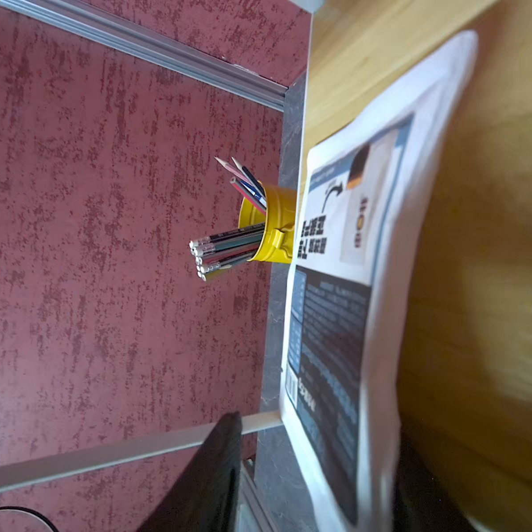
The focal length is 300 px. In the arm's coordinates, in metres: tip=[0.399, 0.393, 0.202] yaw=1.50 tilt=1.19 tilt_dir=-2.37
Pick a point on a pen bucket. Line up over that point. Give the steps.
Pen bucket: at (277, 239)
Going straight down, the gripper lands at: (361, 420)
Error right in the image ≈ -0.204 m
Error up in the image ≈ 0.120 m
Image right, in the arm's axes = (cos(yaw), sin(yaw)) = (cos(1.50), sin(1.50)) = (0.071, 0.997)
Image up, in the arm's axes = (-sin(yaw), cos(yaw)) = (-0.997, 0.071)
Move = error right × image right + error up × image up = -0.204 × (0.071, 0.997) + 0.120 × (-0.997, 0.071) = (-0.134, -0.195) m
New position = tip + move = (0.399, 0.393) + (-0.134, -0.195) = (0.265, 0.198) m
Length of the move = √((-0.134)² + (-0.195)²) = 0.237 m
Lined up before the move (within 0.02 m)? 0.237 ≥ 0.02, so no
